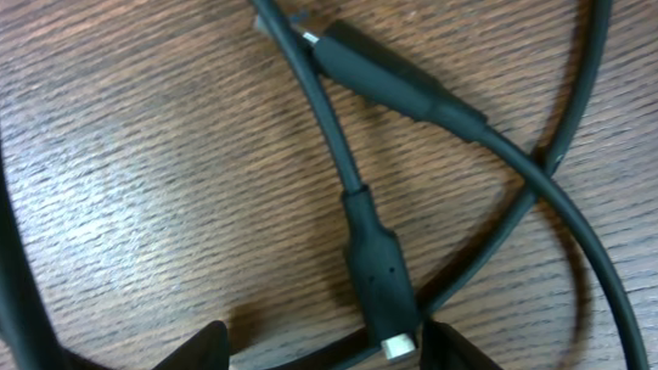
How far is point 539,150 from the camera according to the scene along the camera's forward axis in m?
0.090

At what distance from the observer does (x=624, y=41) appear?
87 mm

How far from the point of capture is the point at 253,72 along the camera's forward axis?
0.090 m

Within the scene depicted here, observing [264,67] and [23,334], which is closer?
[23,334]

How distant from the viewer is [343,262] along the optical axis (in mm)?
95

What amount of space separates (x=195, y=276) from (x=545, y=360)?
90 millimetres

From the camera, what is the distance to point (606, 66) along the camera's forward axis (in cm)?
8.7

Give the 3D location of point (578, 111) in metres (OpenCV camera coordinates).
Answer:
(0.055, -0.016, 0.087)

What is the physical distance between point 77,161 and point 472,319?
10.3cm

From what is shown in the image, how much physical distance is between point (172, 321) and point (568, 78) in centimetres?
11.1

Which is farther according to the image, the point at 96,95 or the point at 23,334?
the point at 96,95

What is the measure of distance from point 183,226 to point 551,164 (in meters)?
0.087

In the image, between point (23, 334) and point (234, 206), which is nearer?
point (23, 334)

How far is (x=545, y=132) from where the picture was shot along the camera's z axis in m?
0.090

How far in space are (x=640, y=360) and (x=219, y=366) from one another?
3.91 inches

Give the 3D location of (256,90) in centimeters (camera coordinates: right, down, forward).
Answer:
(-1.7, -2.1, 9.1)

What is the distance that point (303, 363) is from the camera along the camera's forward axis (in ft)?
0.324

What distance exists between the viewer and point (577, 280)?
0.307 feet

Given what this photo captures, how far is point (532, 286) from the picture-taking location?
9.4cm

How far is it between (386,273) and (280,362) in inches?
1.45

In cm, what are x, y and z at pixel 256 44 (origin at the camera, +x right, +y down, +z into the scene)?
(-1.6, -3.2, 9.0)
